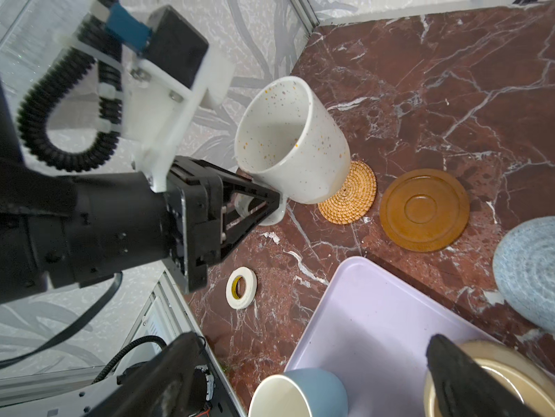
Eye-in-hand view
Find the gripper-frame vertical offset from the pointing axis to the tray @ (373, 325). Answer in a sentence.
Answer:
In the gripper's frame, the vertical correction needed to align with the tray @ (373, 325) is 7.0 inches down.
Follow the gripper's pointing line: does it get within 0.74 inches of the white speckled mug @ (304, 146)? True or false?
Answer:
false
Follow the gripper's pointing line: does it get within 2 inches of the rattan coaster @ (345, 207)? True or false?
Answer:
false
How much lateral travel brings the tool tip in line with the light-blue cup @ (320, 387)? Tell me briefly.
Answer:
Estimate: 0.6 inches right.
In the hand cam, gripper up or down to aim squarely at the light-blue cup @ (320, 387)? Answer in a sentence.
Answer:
Go down to aim at the light-blue cup @ (320, 387).
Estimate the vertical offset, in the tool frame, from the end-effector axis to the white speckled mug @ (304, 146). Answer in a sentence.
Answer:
The TCP, moving up or down in the tool frame to center on the white speckled mug @ (304, 146), needs to go 1.8 inches up.
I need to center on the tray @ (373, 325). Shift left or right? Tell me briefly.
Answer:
Going by the photo, right.
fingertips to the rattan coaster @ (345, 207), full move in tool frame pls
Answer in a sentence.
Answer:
In the tool frame, the offset from the fingertips to the rattan coaster @ (345, 207) is 2.6 inches right, 3.2 inches down and 11.1 inches forward.
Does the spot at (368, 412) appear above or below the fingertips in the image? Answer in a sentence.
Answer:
In the image, the spot at (368, 412) is below the fingertips.
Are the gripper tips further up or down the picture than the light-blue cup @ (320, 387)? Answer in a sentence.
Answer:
The gripper tips are further up in the picture.
